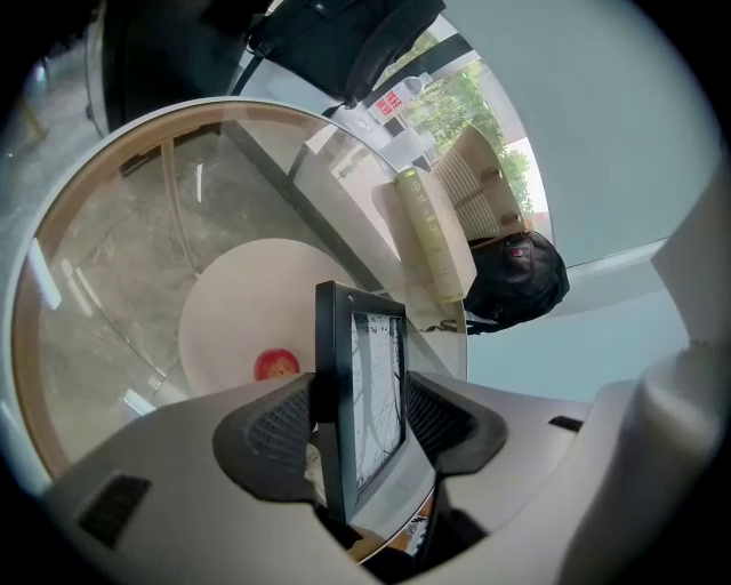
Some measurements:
Measured from the camera, the spot at pixel (379, 133) is 0.427 m away.
From the camera's viewpoint, the closer of the spot at pixel (225, 200) and the spot at pixel (471, 189) is the spot at pixel (471, 189).
Seen from the camera, the spot at pixel (369, 208) lies at a depth of 0.316 m.
From the viewpoint of this photo, the spot at pixel (404, 210) is 0.272 m away.
For the spot at pixel (224, 257) versus the spot at pixel (226, 201), closer to the camera is the spot at pixel (224, 257).
